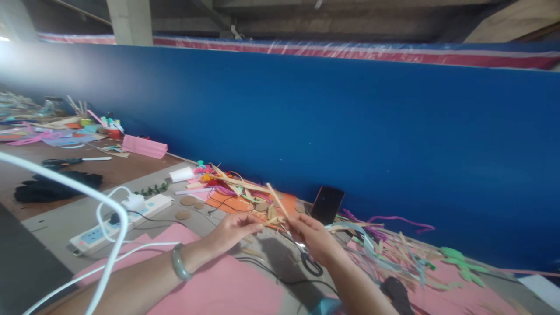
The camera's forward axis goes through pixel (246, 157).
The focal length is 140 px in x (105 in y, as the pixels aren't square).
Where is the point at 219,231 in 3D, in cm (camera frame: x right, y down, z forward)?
(-5.1, 18.9, 26.8)

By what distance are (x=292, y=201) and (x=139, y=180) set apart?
1.903 ft

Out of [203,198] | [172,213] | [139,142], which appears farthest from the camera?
[139,142]

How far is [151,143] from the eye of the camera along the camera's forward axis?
0.71 meters

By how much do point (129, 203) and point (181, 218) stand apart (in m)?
0.14

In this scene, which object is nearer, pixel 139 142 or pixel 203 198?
pixel 203 198

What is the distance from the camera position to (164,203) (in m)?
0.41

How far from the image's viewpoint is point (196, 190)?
511mm

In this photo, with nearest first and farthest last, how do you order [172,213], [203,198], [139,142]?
1. [172,213]
2. [203,198]
3. [139,142]

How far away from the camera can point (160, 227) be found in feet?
1.14

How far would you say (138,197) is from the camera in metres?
0.35

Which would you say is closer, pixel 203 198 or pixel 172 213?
pixel 172 213

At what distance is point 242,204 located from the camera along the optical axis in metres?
0.48

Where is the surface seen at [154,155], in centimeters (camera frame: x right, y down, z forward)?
(-46.9, -1.4, 71.3)

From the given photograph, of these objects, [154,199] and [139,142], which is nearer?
[154,199]

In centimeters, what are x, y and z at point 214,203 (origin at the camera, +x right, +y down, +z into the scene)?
(-10.7, 20.7, 46.6)

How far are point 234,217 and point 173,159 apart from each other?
1.923 feet

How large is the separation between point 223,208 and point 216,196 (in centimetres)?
6.5

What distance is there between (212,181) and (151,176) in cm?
23.8

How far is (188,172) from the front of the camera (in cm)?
54.8

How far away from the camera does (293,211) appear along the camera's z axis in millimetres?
496

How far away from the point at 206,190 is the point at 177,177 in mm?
131

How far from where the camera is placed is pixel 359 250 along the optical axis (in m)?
0.40
